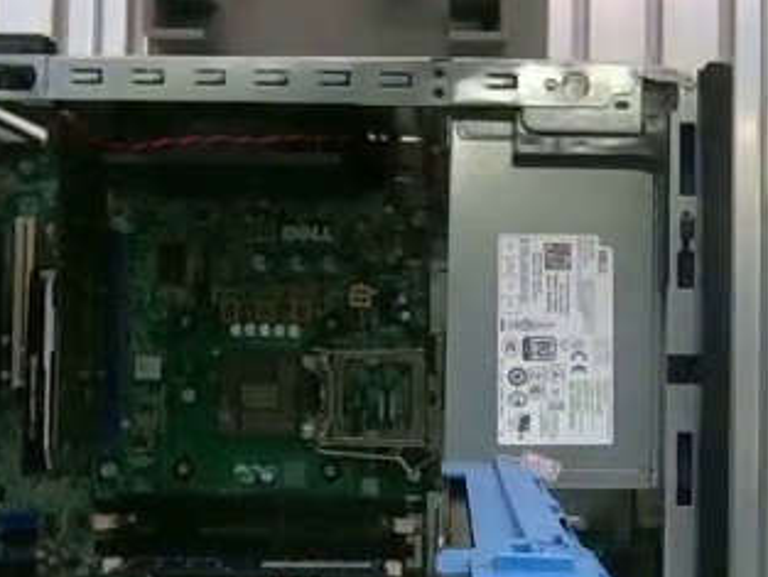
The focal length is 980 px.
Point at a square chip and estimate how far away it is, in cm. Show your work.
Pixel: (261, 386)
Endpoints: (219, 395), (298, 395)
Apparent size = 298 - 219 = 79 px
True size ~ 4.0 cm
Depth = focal length * true size / apparent size = 980 * 4.0 / 79 = 49.6 cm
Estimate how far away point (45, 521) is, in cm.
49.3
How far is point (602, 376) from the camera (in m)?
0.359
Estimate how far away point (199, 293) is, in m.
0.498
